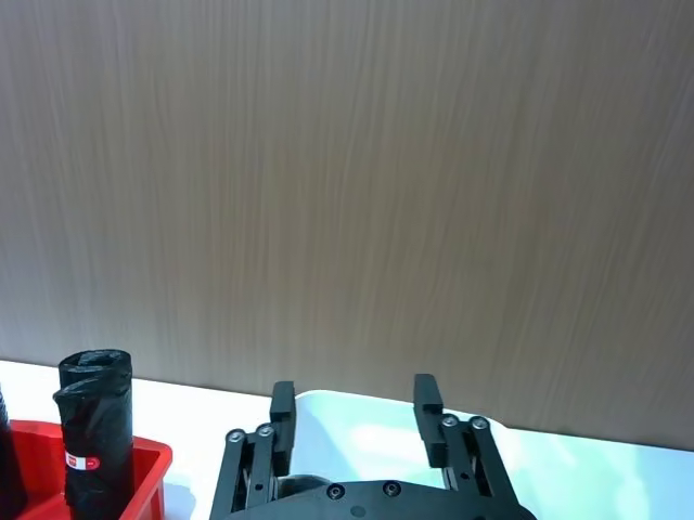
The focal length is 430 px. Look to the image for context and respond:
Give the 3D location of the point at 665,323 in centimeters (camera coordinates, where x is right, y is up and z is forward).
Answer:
(34.6, -6.8, 45.7)

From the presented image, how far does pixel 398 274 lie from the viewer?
463 mm

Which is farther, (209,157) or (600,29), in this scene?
(209,157)

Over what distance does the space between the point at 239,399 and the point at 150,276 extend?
18.4 centimetres

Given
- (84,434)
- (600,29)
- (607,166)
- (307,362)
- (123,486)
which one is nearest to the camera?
(84,434)

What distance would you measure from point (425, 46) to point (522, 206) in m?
0.18

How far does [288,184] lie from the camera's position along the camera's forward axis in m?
0.44

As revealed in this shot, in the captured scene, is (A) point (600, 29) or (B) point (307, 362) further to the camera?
(B) point (307, 362)

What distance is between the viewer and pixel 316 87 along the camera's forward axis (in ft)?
1.31

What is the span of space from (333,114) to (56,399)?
32.2 centimetres

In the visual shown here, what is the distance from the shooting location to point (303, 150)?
16.60 inches

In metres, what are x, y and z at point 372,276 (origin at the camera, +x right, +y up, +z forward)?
(0.030, -0.018, 0.466)

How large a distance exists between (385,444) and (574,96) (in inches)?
14.07

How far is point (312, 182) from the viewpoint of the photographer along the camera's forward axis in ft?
1.42

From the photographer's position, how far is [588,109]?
0.39 m

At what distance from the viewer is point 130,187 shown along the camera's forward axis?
1.481ft

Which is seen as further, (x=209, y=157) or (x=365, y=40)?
(x=209, y=157)

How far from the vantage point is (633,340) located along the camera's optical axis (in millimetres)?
468

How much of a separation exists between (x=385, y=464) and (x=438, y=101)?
0.34 metres

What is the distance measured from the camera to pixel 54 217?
0.47 metres

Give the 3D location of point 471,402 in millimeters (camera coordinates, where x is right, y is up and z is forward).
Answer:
(154, -173, 518)

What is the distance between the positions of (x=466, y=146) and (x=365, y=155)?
9.7 centimetres

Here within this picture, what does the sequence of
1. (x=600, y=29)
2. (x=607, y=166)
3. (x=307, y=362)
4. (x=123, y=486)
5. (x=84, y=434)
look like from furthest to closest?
(x=307, y=362), (x=607, y=166), (x=600, y=29), (x=123, y=486), (x=84, y=434)
